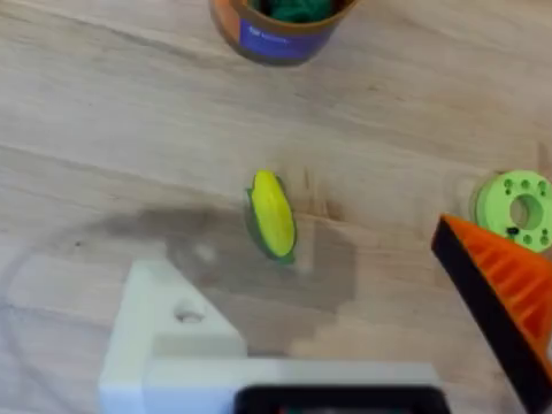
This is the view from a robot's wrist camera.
Looking at this photo, what's the depth of the bucket at <275, 23>?
0.340 m.
Depth reading at the yellow-green vegetable at <271, 215>?
0.392 m.
What is the Euclidean distance between the yellow-green vegetable at <271, 215> and the spot at <367, 320>?
0.149 m.
How far away does the spot at <334, 130> sit from the point where this was shot?
0.445 m.
how far away is the spot at <359, 323> from the camera in this shot
0.430 m.
Could you check if the spot at <39, 161> is closer to the camera than 0.17 m? Yes or no?
No.
